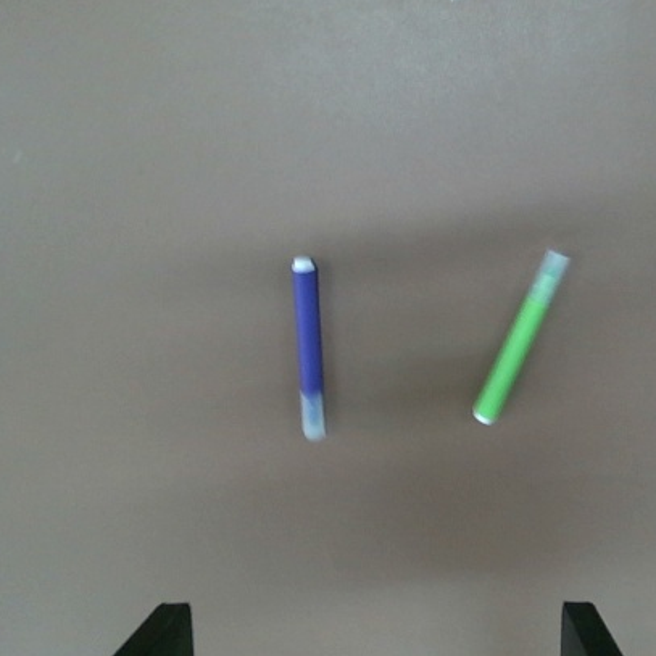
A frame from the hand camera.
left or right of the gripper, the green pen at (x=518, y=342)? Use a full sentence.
Aligning the TCP with the green pen at (x=518, y=342) requires a shift to the right.
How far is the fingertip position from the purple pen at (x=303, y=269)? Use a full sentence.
The gap between the jaw tips and the purple pen at (x=303, y=269) is about 30 centimetres.
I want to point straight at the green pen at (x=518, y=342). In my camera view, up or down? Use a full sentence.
Seen from the hand camera, aiming at the green pen at (x=518, y=342) calls for a shift up.
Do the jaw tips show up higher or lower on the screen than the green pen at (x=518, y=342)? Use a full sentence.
In the picture, the jaw tips appear lower than the green pen at (x=518, y=342).
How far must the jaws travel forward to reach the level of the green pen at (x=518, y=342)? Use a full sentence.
Along where the gripper points, the separation between its tips and the green pen at (x=518, y=342) is 28 centimetres.
